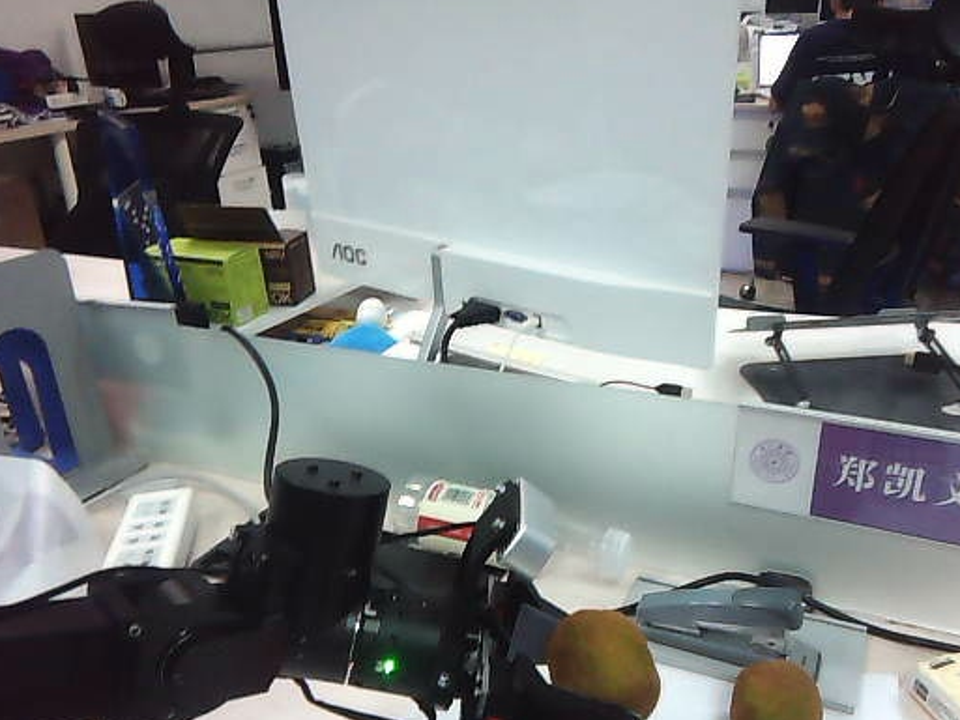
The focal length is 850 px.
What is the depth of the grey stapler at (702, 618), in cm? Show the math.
Physical size ≈ 11.0 cm
Edge pixels: (639, 609), (791, 631)
Apparent size = sqrt((791 - 639)^2 + (631 - 609)^2) = 154 px
Depth = focal length * physical size / apparent size = 850 * 11.0 / 154 = 60.7 cm
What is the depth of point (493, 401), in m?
0.73
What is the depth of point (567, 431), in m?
0.71
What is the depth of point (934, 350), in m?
0.93
